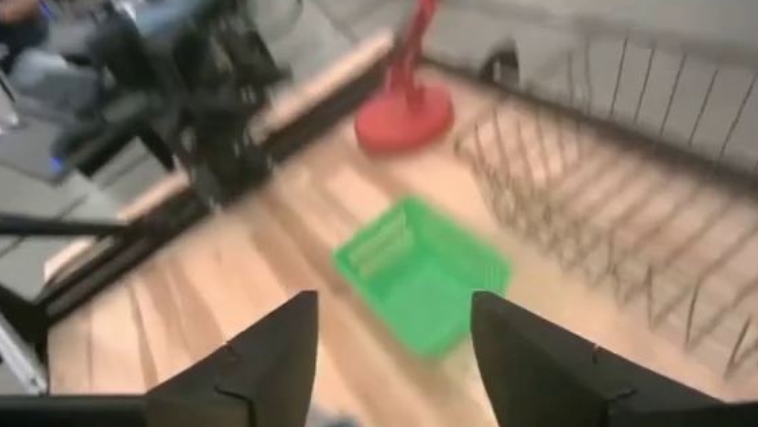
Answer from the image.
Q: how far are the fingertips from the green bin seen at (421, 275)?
37.5 cm

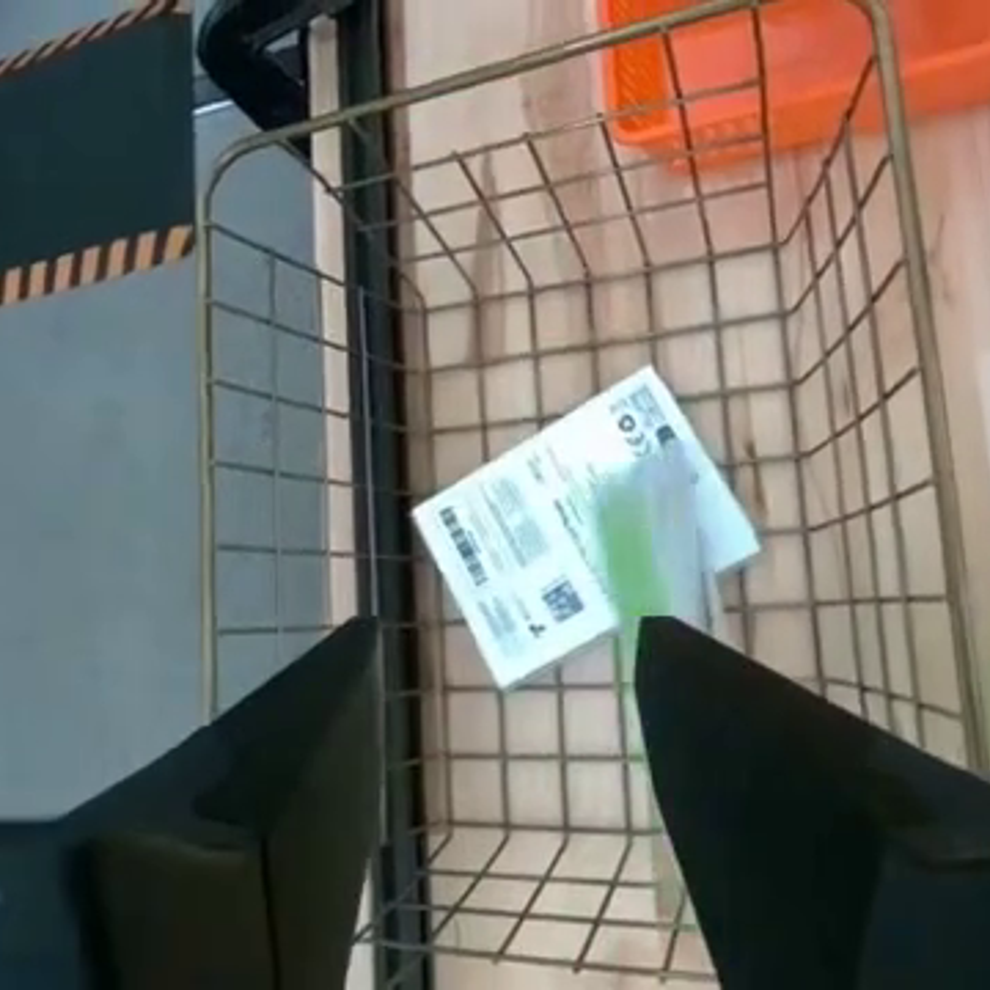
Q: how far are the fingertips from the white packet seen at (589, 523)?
24.2 cm

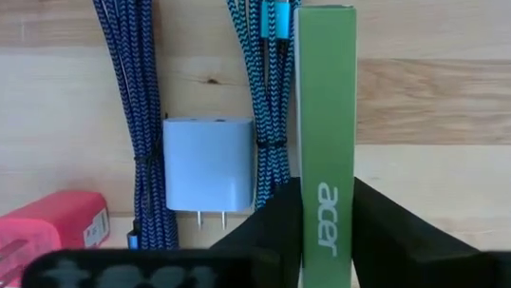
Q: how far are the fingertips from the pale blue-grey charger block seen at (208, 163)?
6.3 cm

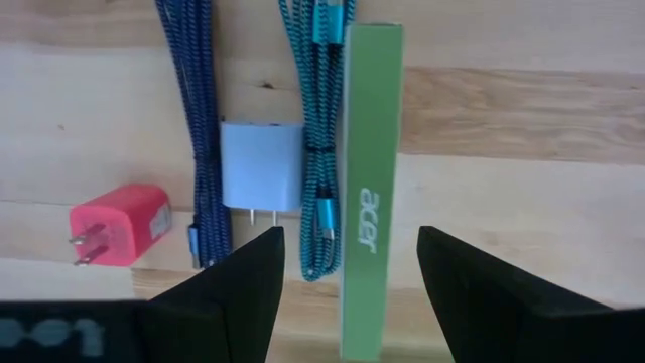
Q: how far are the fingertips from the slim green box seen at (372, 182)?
2.2 cm

